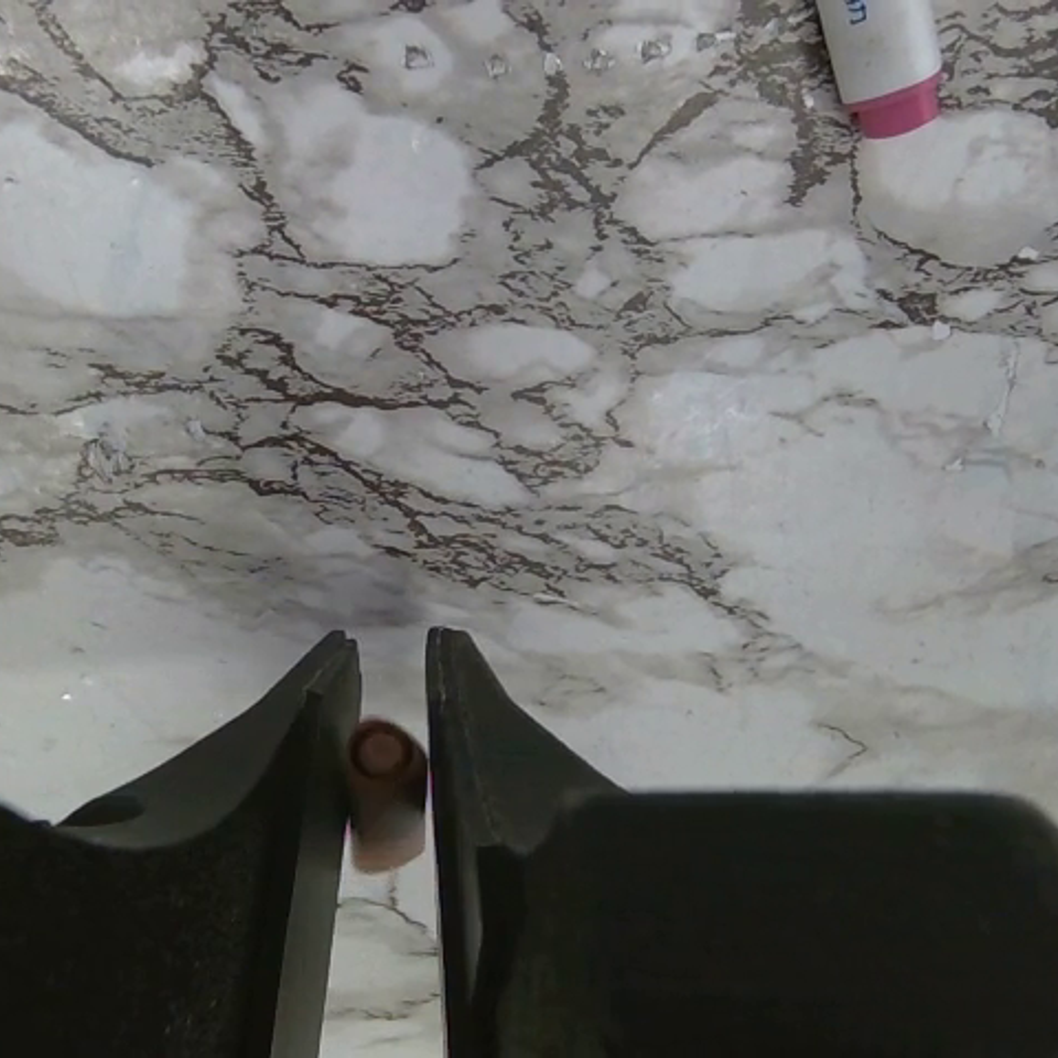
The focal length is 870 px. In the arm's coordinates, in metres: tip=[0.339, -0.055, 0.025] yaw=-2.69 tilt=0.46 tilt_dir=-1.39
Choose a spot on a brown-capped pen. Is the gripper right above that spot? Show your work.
Brown-capped pen: at (389, 770)
Where the gripper would land: (391, 648)
Offset right in the picture ≈ -0.003 m
Offset up in the picture ≈ -0.002 m
Picture right, in the arm's axes = (cos(yaw), sin(yaw)) = (cos(-2.69), sin(-2.69)) = (-0.900, -0.436)
Picture up, in the arm's axes = (-sin(yaw), cos(yaw)) = (0.436, -0.900)
Move = offset right · picture right + offset up · picture up = -0.003 · (-0.900, -0.436) + (-0.002) · (0.436, -0.900) = (0.002, 0.003) m
Goal = tip + move = (0.339, -0.055) + (0.002, 0.003) = (0.341, -0.052) m
Length of the move = √(0.002² + 0.003²) = 0.004 m
Lined up (within 0.02 m)? 0.004 < 0.02, so yes
